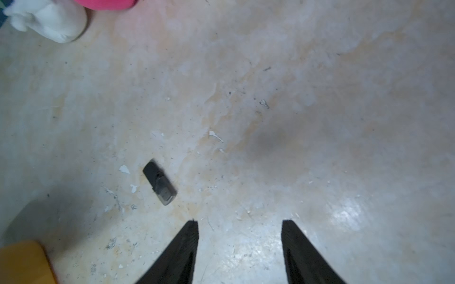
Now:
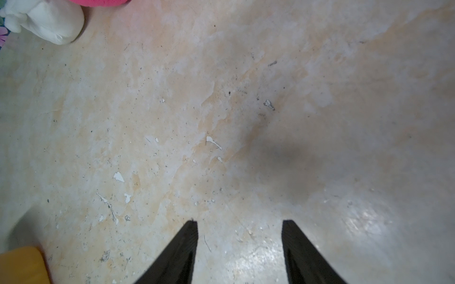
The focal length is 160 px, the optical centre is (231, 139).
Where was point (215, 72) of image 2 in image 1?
[216, 74]
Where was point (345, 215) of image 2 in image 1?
[325, 192]
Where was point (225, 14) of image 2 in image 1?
[226, 24]
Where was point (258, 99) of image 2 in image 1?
[255, 98]
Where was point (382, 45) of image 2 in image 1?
[353, 57]
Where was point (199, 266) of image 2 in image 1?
[203, 244]
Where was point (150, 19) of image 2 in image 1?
[155, 23]
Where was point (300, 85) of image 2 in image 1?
[290, 87]
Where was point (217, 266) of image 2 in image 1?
[219, 243]
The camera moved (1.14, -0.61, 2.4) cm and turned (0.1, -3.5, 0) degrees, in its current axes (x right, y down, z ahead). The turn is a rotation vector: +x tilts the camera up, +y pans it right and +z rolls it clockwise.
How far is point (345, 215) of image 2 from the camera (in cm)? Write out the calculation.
Match in image 1: (325, 192)
Lens distortion: small, but non-square pixels can throw off triangulation
Depth by eye: about 12.0 cm
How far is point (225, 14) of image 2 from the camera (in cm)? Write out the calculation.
Match in image 1: (226, 24)
Lens distortion: small, but non-square pixels can throw off triangulation
Depth by eye: about 16.3 cm
